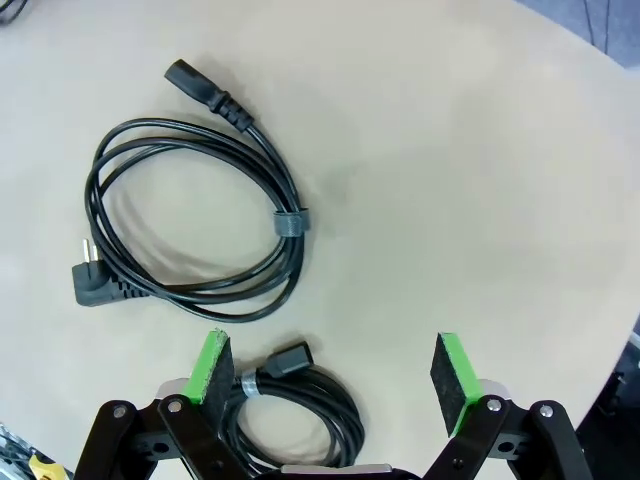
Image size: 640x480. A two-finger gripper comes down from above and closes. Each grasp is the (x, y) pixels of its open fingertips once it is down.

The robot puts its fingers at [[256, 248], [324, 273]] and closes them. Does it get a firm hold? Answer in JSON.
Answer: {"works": true}

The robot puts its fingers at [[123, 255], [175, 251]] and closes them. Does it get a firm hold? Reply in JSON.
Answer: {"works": false, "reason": "too_narrow"}

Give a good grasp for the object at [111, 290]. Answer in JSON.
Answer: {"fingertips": [[161, 106], [172, 160]]}

